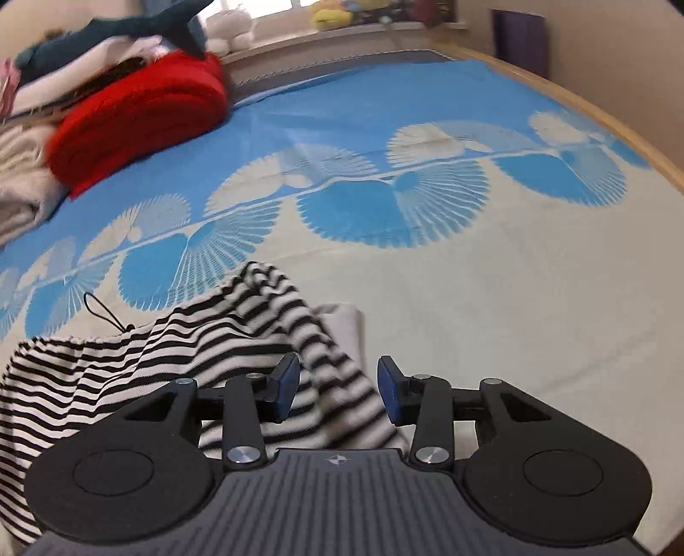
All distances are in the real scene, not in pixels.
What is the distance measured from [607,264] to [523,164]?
214mm

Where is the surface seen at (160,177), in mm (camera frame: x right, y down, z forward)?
(-406, -252, 615)

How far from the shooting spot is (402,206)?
1.240 feet

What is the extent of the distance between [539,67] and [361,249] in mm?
1150

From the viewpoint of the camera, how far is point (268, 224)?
40.4 cm

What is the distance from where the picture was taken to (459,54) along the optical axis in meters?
0.860

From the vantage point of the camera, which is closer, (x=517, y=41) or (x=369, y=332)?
(x=369, y=332)

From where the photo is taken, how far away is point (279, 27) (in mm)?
1128

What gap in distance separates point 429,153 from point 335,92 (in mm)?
443

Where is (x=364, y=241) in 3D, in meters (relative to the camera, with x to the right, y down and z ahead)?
(0.028, -0.051, 0.349)

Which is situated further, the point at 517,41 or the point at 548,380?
the point at 517,41

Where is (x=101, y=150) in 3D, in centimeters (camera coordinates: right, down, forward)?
(-67.8, -39.1, 66.0)

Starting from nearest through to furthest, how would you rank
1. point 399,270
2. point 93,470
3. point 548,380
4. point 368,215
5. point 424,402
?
point 93,470, point 424,402, point 548,380, point 399,270, point 368,215

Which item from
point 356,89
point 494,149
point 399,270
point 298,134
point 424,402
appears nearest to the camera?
point 424,402

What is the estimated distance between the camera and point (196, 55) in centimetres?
72.1

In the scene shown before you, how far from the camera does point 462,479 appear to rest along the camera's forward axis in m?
0.050

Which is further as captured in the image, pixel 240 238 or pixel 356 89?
pixel 356 89

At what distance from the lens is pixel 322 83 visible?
32.03 inches

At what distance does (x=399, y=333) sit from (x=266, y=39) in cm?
138.8

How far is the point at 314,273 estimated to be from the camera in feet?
1.088

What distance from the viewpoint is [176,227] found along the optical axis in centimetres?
45.5

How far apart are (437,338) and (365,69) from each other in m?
0.954

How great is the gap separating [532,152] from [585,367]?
0.372m
